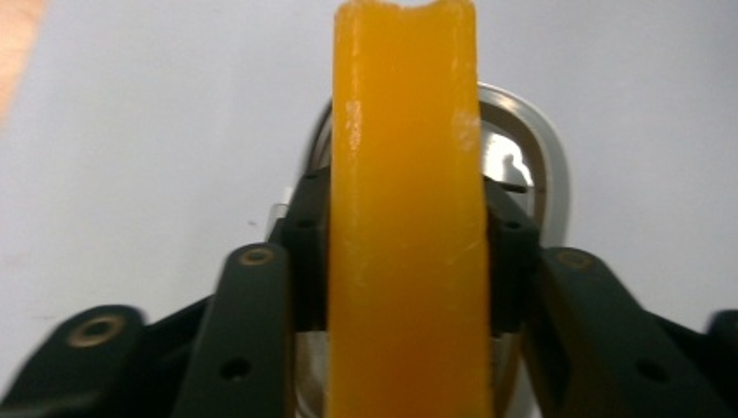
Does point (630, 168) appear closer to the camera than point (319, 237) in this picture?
No
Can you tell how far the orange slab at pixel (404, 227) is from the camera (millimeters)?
Relative to the camera, the orange slab at pixel (404, 227) sits at a depth of 75 mm.
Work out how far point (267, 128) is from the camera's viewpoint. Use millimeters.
The depth at point (267, 128) is 177 mm.
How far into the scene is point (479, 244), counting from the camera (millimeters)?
From the lens, point (479, 244) is about 76 mm away.
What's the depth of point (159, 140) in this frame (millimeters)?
The camera is separated from point (159, 140) by 177 mm.
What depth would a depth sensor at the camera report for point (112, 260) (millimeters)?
Measured from the camera, point (112, 260) is 171 mm away.
